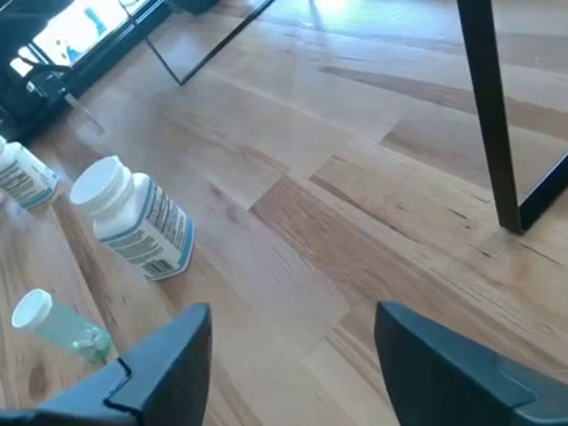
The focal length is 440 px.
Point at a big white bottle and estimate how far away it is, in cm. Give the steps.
Pixel: (144, 227)
Edges: (86, 170), (185, 268)
Size in the image = sqrt((185 - 86)**2 + (268 - 170)**2) = 139 px
True size ~ 9.3 cm
Depth = focal length * true size / size in the image = 440 * 9.3 / 139 = 29.4 cm
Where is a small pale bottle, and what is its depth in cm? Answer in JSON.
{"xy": [43, 317], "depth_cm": 26.5}
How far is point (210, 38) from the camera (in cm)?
53.5
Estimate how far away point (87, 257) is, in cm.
38.5
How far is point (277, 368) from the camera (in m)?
0.236
